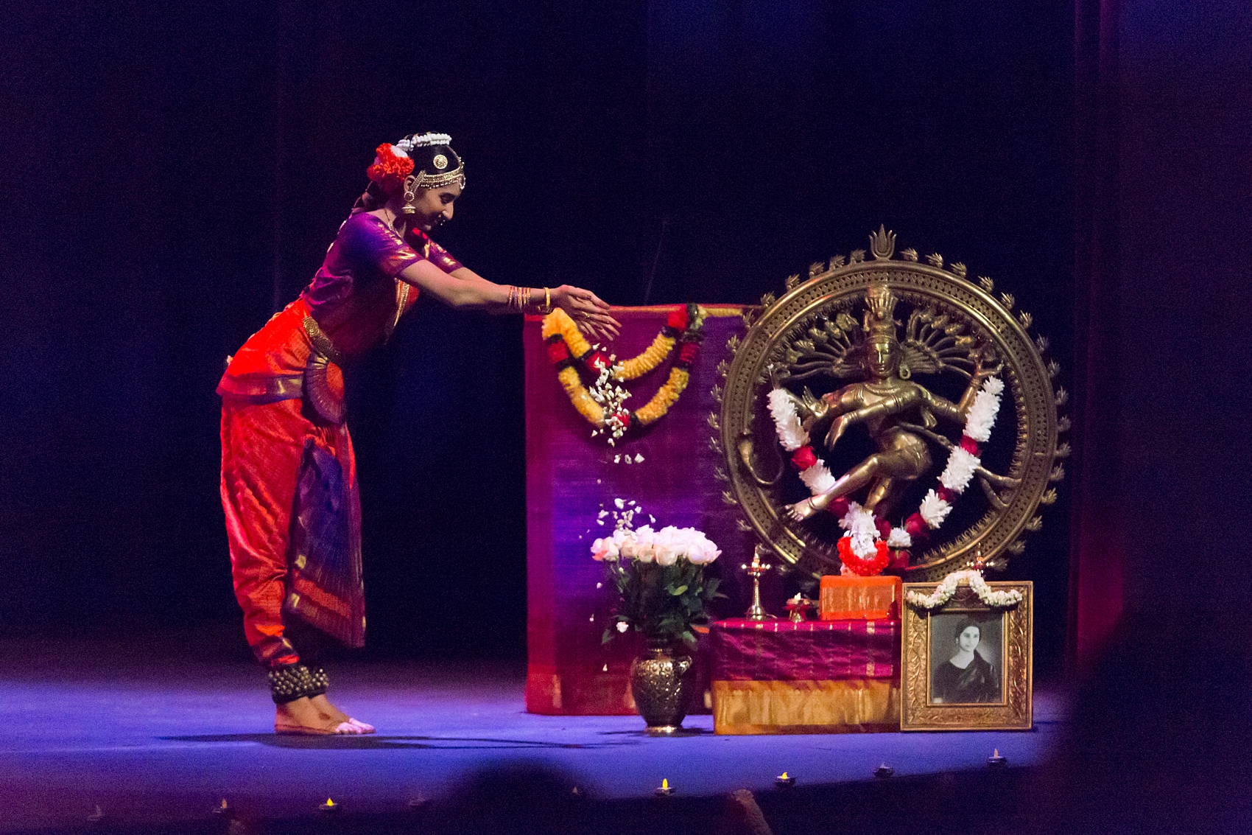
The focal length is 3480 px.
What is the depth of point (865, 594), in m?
11.259
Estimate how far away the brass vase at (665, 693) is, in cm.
1097.9
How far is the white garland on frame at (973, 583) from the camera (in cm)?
1082.1
